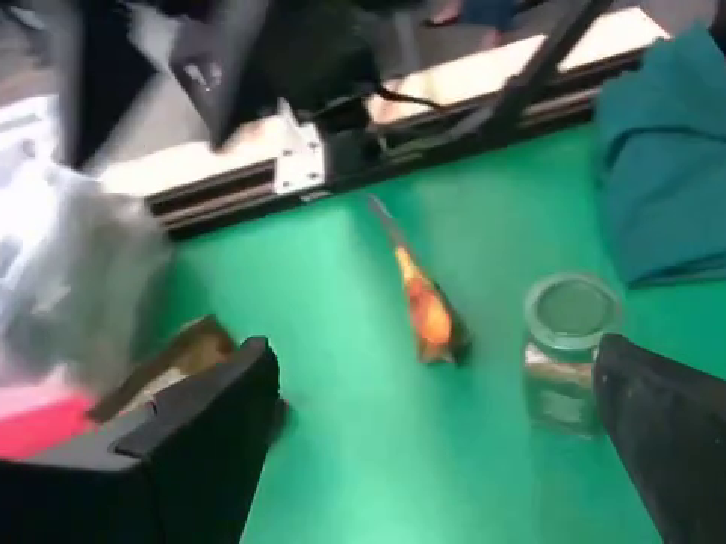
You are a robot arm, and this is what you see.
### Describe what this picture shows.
A blurry view past two dark gripper fingers shows a green surface with a small jar, an orange and yellow object with a thin tip, a folded teal cloth and a clear plastic bag.

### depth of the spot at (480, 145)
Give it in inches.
15.2

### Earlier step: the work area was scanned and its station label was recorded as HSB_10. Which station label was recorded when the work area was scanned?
The recorded station label was HSB_10.

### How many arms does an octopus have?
Eight arms

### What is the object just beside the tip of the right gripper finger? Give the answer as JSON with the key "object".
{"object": "small clear jar with a lid"}

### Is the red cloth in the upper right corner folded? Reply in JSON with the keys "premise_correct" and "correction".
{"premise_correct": false, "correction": "The cloth in the upper right is teal, not red; it does look folded."}

